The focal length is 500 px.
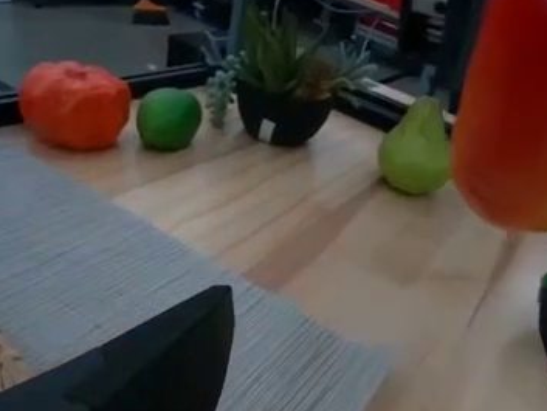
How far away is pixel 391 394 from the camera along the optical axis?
0.860 ft

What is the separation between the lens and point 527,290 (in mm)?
369

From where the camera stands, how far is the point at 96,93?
16.12 inches

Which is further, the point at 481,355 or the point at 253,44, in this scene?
the point at 253,44

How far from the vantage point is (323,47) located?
46.7 centimetres

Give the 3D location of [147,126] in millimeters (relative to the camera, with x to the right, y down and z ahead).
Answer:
(-102, -65, 438)

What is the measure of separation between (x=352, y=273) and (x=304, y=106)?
0.192 meters

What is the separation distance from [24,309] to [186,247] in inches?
3.99

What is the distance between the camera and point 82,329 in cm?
27.1

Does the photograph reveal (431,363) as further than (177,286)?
No

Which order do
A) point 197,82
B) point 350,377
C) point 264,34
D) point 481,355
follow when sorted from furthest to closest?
1. point 197,82
2. point 264,34
3. point 481,355
4. point 350,377

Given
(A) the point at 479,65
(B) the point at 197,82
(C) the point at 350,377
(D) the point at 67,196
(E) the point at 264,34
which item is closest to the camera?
(A) the point at 479,65

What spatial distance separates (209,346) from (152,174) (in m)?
0.338

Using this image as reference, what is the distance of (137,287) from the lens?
0.995 ft

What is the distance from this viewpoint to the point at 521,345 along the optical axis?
312 millimetres

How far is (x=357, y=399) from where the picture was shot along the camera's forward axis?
0.840 feet

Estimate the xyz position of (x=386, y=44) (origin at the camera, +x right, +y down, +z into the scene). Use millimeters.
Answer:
(864, -1225, 3777)

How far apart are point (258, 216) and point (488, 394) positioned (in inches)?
8.17

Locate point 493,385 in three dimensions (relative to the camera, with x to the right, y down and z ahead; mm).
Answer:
(130, 107, 278)

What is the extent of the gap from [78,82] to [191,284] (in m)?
0.197

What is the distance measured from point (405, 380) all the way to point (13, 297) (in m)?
0.215

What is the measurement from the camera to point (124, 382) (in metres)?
0.066

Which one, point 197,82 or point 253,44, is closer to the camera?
point 253,44
